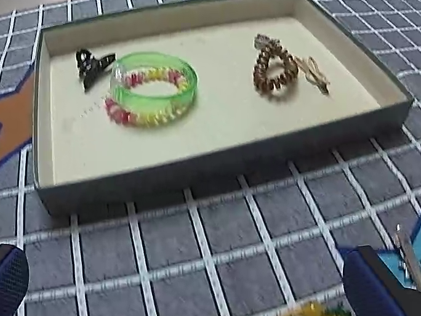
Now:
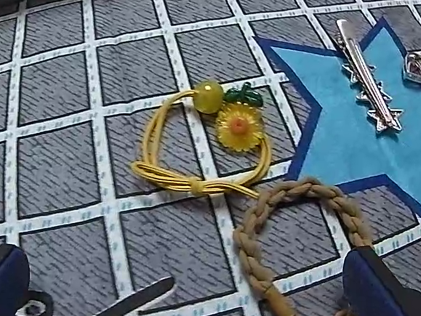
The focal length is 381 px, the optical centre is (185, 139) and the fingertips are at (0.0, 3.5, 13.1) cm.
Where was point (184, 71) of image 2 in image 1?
[288, 286]
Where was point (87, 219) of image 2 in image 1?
out of view
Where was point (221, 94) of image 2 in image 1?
[322, 311]
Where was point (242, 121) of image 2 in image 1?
out of view
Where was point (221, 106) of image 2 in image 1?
out of view
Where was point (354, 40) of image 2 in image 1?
[407, 235]
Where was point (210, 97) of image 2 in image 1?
[313, 313]
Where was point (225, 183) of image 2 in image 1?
out of view
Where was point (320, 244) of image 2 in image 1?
out of view
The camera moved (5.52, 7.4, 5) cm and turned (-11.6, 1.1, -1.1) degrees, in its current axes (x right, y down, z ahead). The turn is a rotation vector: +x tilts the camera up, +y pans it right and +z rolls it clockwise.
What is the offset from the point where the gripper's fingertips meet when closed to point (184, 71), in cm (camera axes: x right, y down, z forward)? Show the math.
Match in image 1: (288, 286)
Lens distortion: too large to triangulate
Depth by eye ≈ 17.0 cm
Right of the camera = (x - centre x) * depth / focal length = (184 - 185) * 17.0 / 381 = 0.0 cm
Down from the camera = (y - centre y) * depth / focal length = (71 - 139) * 17.0 / 381 = -3.0 cm
From the fingertips = (right, down, depth) - fingertips = (0.0, -3.0, 17.0) - (0.0, 3.5, 13.1) = (0.0, -6.5, 3.9) cm
Would the fingertips close on that exact spot? no
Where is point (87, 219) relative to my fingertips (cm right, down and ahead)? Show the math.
Match in image 1: out of view, so can't triangulate
Depth by eye ≈ 13.2 cm
Right of the camera ≈ -3.5 cm
Down from the camera ≈ 2.9 cm
From the fingertips = (right, down, depth) - fingertips = (-3.5, 2.9, 13.2) - (0.0, 3.5, 13.1) = (-3.5, -0.6, 0.1) cm
Would the fingertips close on that exact spot? maybe
